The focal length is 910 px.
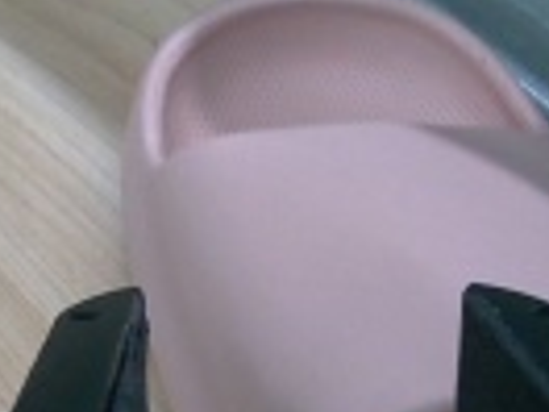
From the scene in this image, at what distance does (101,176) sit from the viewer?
236mm

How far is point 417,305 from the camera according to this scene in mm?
140

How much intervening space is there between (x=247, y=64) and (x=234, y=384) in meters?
0.089

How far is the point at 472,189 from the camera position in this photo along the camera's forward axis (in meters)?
0.163

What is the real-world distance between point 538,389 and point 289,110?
14.1cm

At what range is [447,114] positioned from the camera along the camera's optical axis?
216 mm

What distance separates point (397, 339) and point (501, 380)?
1.82 inches

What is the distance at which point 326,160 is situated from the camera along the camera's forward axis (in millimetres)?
169

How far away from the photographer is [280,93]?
0.216 meters

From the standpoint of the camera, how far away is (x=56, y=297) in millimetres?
219

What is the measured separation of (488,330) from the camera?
93 millimetres

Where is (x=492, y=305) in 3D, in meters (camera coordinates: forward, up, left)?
(0.096, -0.011, -0.023)

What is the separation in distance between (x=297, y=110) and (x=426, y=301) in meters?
0.086

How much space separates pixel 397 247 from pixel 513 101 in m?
0.072

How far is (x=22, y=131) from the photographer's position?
241 mm

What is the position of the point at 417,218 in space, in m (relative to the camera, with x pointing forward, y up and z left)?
(0.156, -0.002, -0.024)

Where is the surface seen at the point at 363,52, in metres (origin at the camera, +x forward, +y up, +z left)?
(0.218, 0.036, -0.021)
